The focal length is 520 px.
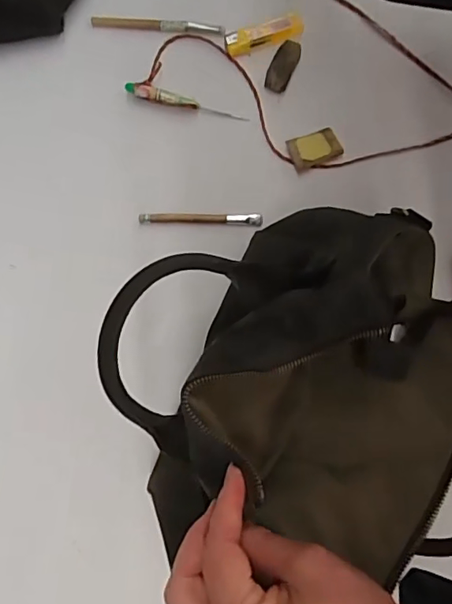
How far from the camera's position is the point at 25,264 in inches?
18.98

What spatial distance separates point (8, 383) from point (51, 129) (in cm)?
23.1

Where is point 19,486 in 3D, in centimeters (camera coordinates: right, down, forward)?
(-17.1, 15.2, 46.9)

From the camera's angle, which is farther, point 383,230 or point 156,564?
point 156,564

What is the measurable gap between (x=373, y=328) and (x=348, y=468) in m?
0.102

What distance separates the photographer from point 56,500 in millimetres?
465

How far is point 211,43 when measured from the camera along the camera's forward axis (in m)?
0.489

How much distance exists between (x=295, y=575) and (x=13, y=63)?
488 millimetres

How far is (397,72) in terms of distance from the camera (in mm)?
481

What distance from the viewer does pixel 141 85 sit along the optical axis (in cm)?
48.1

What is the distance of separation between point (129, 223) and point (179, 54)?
0.552 ft

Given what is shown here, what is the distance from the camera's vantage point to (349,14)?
0.484 m

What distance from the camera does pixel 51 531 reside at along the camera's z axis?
0.462 m

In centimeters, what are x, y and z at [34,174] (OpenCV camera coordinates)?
(-17.5, -12.0, 48.6)

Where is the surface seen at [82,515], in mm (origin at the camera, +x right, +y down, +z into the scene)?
(-117, 176, 463)

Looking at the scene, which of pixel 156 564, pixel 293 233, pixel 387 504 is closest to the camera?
pixel 387 504

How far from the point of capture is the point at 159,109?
485 millimetres

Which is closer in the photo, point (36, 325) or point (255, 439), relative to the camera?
point (255, 439)

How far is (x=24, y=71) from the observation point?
493mm

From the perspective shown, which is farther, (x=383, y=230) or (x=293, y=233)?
(x=293, y=233)

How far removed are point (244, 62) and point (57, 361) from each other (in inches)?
12.92

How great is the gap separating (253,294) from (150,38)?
308 millimetres

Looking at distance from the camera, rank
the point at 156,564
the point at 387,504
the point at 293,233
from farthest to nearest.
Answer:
the point at 156,564 > the point at 293,233 > the point at 387,504
